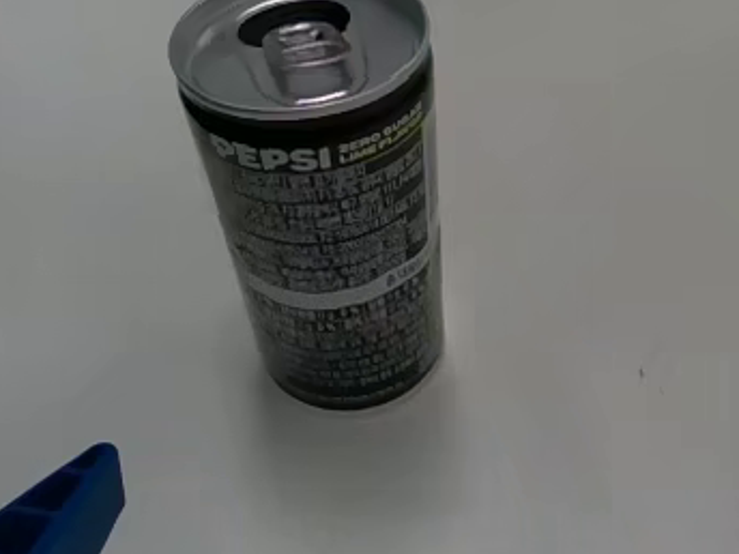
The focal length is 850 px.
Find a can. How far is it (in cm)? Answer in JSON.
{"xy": [321, 183], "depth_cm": 16.3}
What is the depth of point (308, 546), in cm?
19.2
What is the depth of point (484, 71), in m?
0.32
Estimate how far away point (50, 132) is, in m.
0.30
